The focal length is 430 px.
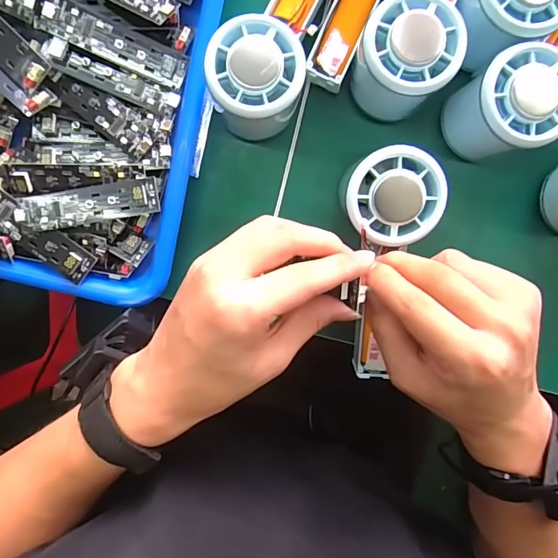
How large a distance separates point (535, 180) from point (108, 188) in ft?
0.971

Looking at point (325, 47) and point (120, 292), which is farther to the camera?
point (120, 292)

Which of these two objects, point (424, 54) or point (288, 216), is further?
point (288, 216)

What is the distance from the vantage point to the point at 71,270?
0.945 feet

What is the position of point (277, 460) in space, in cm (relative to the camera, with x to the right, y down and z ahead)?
(-0.1, 13.8, 33.1)

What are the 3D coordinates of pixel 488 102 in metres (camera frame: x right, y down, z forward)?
(0.119, -0.100, 0.246)

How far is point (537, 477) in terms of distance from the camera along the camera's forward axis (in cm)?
25.8

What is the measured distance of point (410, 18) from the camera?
9.53 inches

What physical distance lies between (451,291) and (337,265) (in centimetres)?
6.1

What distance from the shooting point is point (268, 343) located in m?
0.237

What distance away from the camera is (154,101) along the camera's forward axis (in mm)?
291

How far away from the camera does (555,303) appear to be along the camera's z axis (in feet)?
1.726

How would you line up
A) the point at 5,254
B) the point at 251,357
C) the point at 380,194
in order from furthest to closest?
1. the point at 5,254
2. the point at 380,194
3. the point at 251,357

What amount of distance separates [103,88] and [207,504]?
27.5 centimetres

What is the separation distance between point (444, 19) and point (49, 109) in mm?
255

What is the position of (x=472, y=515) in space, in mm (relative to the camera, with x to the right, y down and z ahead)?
(146, 179, 332)

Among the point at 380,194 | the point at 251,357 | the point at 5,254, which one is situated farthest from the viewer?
the point at 5,254

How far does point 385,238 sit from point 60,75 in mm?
241

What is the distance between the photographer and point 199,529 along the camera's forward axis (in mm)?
240

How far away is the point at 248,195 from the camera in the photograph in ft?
1.027

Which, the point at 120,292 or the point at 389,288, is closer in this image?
the point at 389,288

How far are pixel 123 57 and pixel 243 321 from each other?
20.3 cm

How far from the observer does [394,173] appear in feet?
0.823
